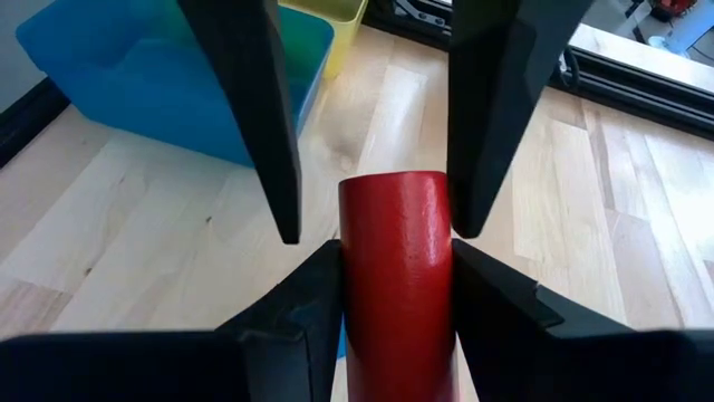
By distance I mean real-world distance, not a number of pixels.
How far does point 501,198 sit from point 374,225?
0.896ft

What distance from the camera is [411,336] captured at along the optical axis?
0.084 metres

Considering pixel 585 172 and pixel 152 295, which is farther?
pixel 585 172

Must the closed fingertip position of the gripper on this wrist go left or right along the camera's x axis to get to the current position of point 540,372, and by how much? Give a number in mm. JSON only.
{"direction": "right", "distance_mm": 20}

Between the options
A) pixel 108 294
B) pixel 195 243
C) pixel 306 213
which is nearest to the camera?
pixel 108 294

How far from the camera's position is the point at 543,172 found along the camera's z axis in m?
0.360

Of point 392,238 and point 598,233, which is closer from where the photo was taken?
point 392,238

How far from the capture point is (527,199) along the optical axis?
334mm

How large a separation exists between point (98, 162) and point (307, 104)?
0.158 meters

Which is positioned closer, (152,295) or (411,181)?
(411,181)

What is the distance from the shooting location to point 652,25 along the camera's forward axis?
9.198ft

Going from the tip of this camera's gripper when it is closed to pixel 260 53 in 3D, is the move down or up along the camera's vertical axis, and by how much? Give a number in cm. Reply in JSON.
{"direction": "up", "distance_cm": 4.9}

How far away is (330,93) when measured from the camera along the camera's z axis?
357 mm

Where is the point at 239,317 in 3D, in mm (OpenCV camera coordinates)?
(-21, 21, 64)

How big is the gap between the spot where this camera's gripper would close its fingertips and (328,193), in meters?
0.186

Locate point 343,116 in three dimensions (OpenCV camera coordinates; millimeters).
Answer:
(-12, -80, 343)

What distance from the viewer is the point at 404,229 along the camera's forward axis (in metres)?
0.085

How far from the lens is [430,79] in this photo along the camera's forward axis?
40.5 centimetres

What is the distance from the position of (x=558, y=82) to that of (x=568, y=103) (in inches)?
1.14

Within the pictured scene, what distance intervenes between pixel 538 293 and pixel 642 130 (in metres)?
0.498

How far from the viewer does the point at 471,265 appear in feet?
0.281

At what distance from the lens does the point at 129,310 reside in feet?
0.702

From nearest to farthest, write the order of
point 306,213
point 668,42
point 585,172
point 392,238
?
point 392,238 < point 306,213 < point 585,172 < point 668,42

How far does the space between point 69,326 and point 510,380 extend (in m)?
0.237

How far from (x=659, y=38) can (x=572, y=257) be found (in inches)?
133.33

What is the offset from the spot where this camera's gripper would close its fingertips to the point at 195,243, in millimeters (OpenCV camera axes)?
(-119, 10, 136)

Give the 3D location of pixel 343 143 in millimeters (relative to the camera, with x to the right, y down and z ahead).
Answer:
(-11, -52, 324)
